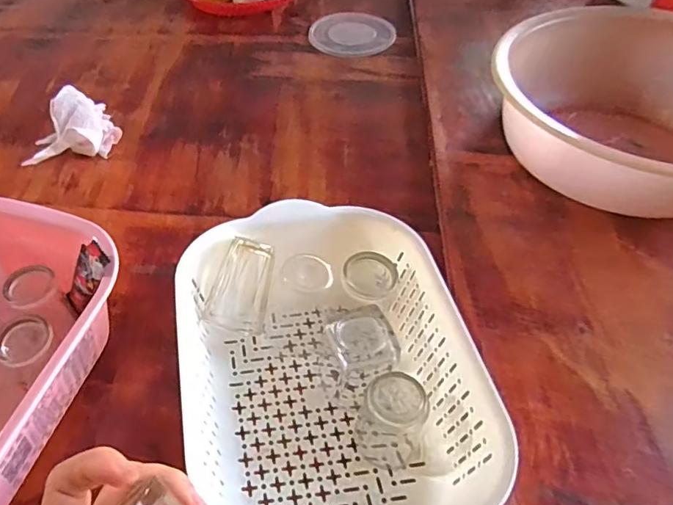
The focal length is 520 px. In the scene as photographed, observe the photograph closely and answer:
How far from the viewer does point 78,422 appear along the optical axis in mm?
433

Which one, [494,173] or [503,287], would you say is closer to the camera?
[503,287]

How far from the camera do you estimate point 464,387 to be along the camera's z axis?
0.421 metres

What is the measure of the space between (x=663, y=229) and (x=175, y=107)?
63.3cm

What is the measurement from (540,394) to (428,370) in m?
0.101

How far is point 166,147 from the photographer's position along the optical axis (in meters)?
0.701

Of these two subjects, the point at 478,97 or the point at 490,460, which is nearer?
the point at 490,460

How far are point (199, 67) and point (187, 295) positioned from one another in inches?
21.33

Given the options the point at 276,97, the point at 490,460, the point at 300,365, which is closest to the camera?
the point at 490,460

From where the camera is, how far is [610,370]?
0.514 meters

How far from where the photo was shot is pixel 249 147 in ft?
2.342

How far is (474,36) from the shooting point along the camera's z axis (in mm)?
934

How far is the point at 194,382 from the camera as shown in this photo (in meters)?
0.392

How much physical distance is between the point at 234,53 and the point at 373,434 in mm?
680

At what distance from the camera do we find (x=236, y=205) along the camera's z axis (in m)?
0.634

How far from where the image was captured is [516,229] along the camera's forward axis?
2.013ft

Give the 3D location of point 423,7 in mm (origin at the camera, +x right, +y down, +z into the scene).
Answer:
(146, -443, 988)

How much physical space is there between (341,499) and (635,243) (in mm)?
427

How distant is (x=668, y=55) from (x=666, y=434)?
457 millimetres

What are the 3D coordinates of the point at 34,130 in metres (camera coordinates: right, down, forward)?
(-0.454, -0.186, 0.709)

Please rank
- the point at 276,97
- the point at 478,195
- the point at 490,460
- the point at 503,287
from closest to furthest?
1. the point at 490,460
2. the point at 503,287
3. the point at 478,195
4. the point at 276,97

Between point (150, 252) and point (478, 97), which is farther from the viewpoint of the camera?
point (478, 97)

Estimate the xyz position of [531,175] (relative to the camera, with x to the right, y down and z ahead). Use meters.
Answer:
(0.221, -0.091, 0.668)
